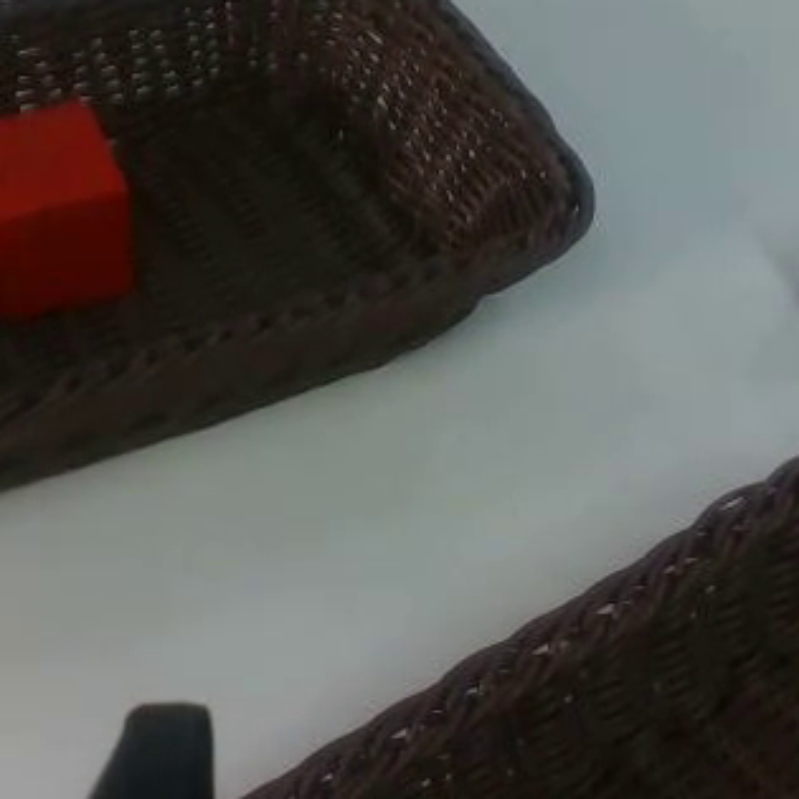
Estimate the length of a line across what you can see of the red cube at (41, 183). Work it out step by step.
Actual size ≈ 6.8 cm
Edges: (25, 115), (72, 307)
Size in the image = √((72 - 25)² + (307 - 115)²) = 198 px
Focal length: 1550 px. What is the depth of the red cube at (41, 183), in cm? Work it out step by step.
Distance from the camera = focal length × actual size / size in the image = 1550 × 6.8 / 198 = 53.2 cm
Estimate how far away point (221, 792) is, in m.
0.454
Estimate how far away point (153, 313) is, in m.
0.549
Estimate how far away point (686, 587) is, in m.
0.429
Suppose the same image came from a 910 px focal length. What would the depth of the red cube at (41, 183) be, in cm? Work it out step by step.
Distance from the camera = focal length × actual size / size in the image = 910 × 6.8 / 198 = 31.3 cm
